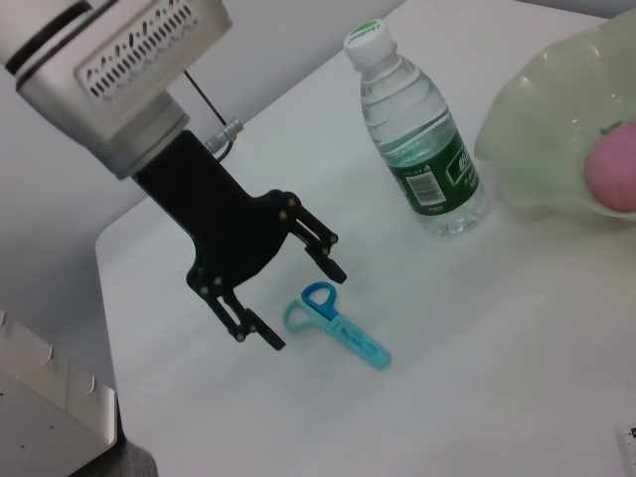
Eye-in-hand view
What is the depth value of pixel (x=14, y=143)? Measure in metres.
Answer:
About 0.754 metres.
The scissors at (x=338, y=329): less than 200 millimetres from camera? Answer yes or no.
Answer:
No.
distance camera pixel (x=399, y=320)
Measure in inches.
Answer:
About 17.9 inches.
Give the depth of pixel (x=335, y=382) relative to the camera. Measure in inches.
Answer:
About 17.6 inches.
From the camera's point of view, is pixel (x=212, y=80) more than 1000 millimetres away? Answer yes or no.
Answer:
No.
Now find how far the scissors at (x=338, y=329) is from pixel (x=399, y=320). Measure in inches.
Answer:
About 1.9 inches.
